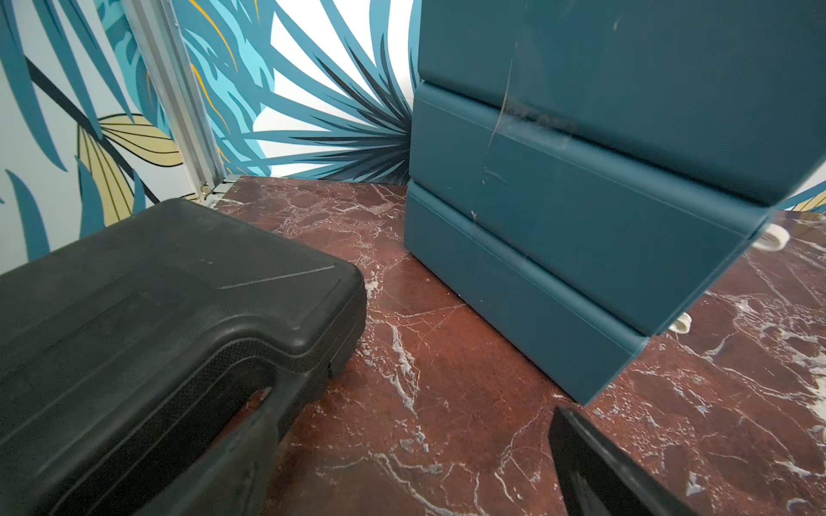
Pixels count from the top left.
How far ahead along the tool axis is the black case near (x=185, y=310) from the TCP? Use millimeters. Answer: 65 millimeters
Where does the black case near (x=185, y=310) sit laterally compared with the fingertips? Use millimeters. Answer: left by 123 millimeters
